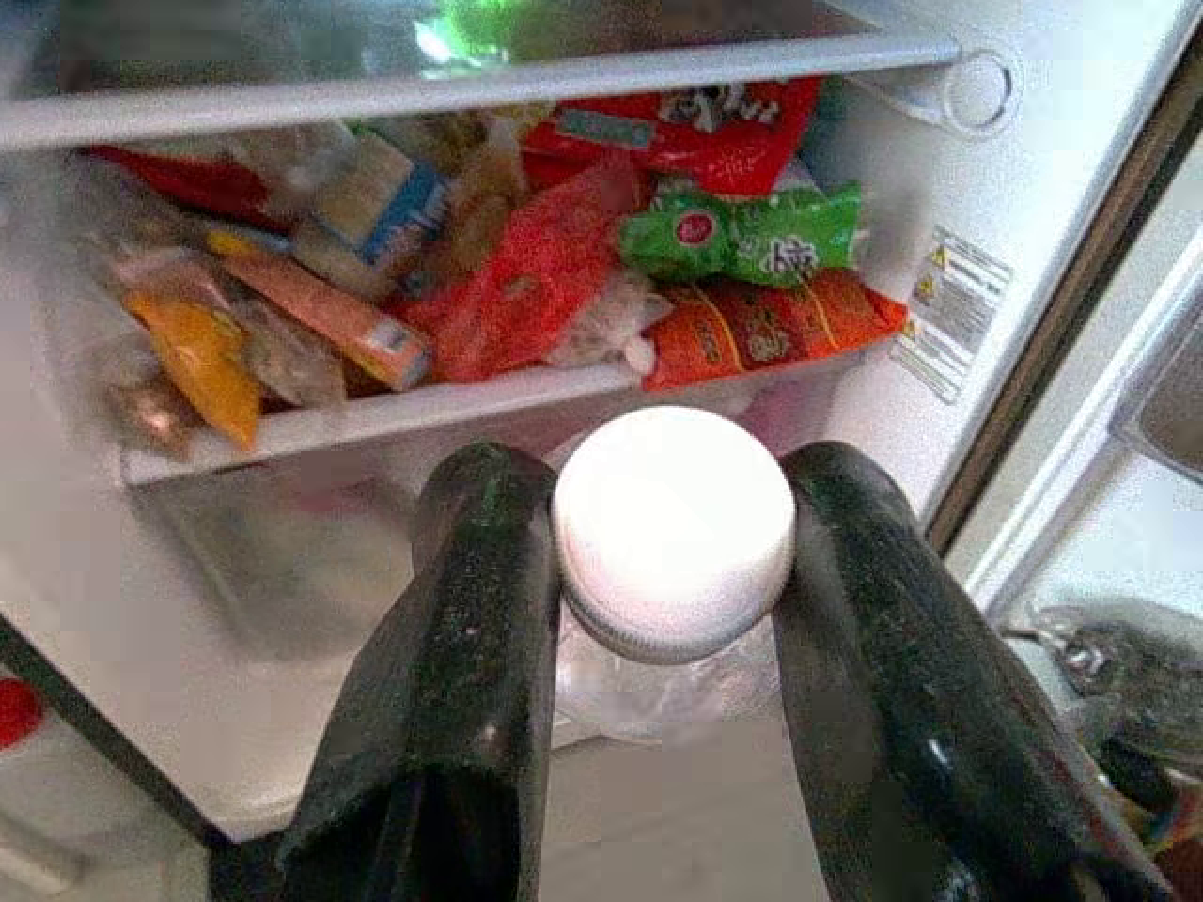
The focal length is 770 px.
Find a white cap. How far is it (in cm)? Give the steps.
Pixel: (670, 506)
Edges: (653, 409), (701, 656)
Apparent span = √((701 - 653)² + (656 - 409)²) = 252 px
Actual span ≈ 2.9 cm
Depth = focal length × actual span / apparent span = 770 × 2.9 / 252 = 8.9 cm
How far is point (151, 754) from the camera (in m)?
0.511
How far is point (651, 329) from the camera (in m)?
0.546
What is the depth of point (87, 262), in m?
0.451
